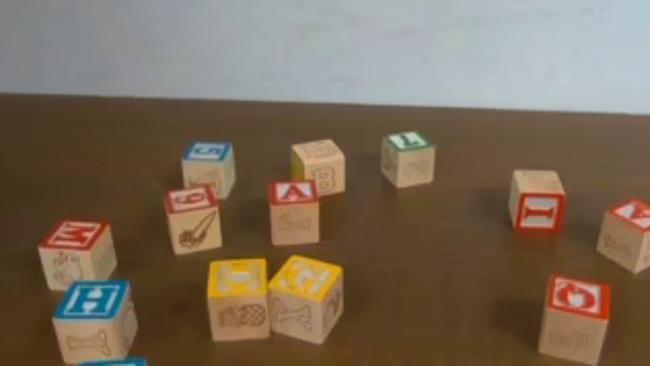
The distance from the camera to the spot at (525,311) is 0.372 metres.
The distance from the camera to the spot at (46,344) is 0.357 metres.
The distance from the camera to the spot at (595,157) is 0.535 metres.
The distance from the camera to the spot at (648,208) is 0.406 metres.
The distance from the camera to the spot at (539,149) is 0.547 metres.
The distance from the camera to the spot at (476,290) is 0.389 metres.
